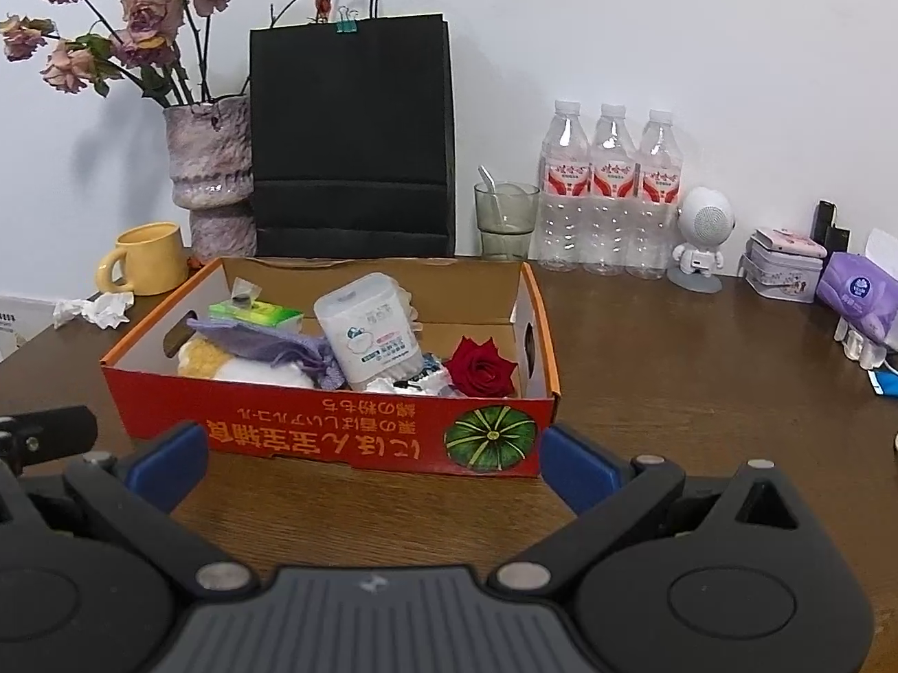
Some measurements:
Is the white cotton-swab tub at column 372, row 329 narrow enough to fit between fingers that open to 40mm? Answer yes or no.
No
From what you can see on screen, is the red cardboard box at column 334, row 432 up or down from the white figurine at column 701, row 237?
down
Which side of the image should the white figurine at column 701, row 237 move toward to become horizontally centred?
left
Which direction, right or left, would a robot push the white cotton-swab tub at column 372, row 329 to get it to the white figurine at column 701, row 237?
right
